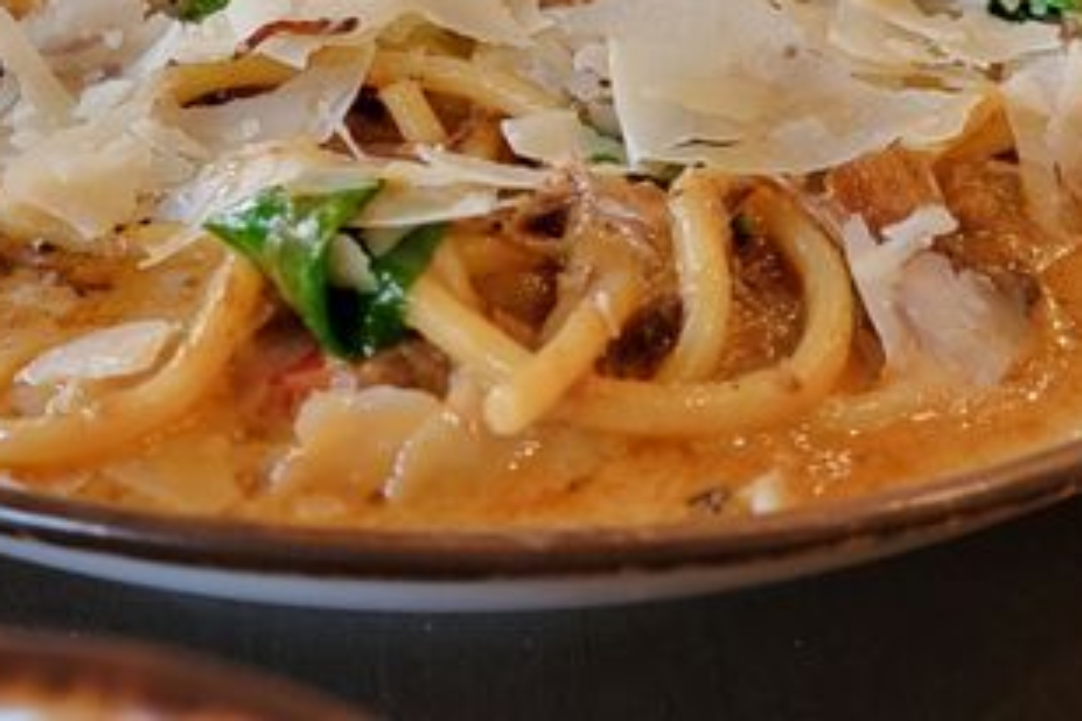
For the log: distance between the green herb leaf at 309,264 and the shaved parmesan cheese at 744,82? 59 mm
Judging from the image, how far is the spot at pixel 562,183 from the spot at pixel 194,138? 45 mm
How far away does the green herb leaf at 309,264 sit from the point where this was shot? 334 mm
Give me the depth of the shaved parmesan cheese at 744,82. 355 mm
